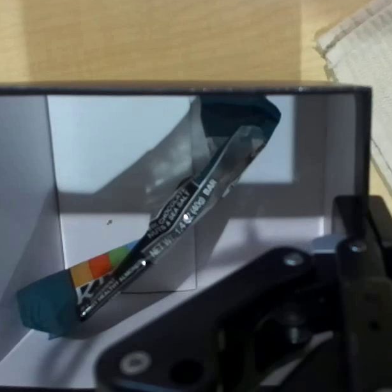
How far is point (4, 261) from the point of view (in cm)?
21.9

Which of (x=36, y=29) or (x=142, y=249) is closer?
(x=142, y=249)

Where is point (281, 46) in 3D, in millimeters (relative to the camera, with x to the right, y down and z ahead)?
(56, -99, 302)

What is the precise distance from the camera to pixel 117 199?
0.267 meters

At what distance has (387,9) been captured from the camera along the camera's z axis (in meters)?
0.279

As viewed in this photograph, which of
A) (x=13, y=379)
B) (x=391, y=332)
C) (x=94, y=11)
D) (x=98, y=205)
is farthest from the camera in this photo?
(x=94, y=11)

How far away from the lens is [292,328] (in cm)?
12.1

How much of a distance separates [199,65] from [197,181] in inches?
5.41

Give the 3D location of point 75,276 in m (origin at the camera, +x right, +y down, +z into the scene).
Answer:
(-0.052, 0.035, 0.218)

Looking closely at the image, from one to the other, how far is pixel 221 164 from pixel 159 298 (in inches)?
3.99

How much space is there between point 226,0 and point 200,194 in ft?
0.529

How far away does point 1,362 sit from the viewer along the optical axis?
0.209 m

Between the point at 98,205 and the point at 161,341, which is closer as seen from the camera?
the point at 161,341

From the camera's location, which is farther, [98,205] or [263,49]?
[263,49]

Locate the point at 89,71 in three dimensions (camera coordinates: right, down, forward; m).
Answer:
(-0.070, -0.084, 0.332)

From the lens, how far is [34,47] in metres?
0.336

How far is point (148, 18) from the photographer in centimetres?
31.6

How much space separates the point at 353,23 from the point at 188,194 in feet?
0.565

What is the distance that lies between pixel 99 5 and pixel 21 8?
5.3 centimetres

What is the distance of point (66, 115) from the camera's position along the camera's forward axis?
0.855 ft

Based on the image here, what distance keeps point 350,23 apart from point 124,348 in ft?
0.867

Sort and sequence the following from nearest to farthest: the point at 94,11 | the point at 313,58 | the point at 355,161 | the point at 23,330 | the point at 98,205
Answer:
the point at 355,161 < the point at 23,330 < the point at 98,205 < the point at 313,58 < the point at 94,11

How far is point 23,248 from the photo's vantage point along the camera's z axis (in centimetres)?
23.6
